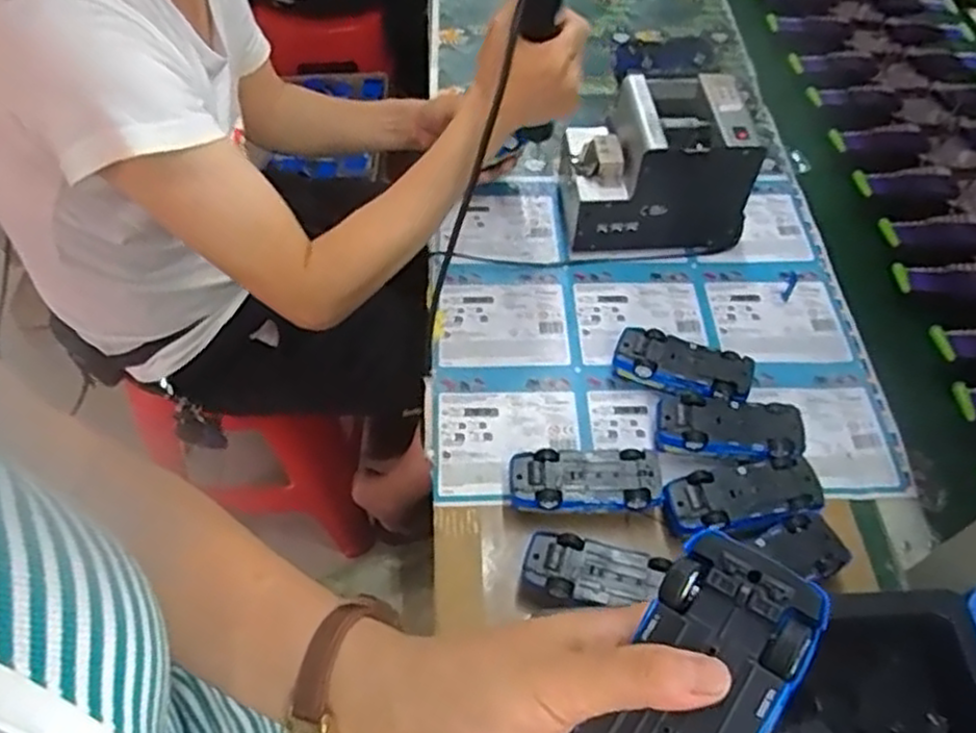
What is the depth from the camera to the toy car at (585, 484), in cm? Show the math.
Edges: (509, 480), (661, 480)
Real size parallel to the image plane: about 13.5 cm
Size in the image = 661 - 509 = 152 px
Focal length: about 740 px
Distance = focal length * real size / size in the image = 740 * 13.5 / 152 = 65.7 cm
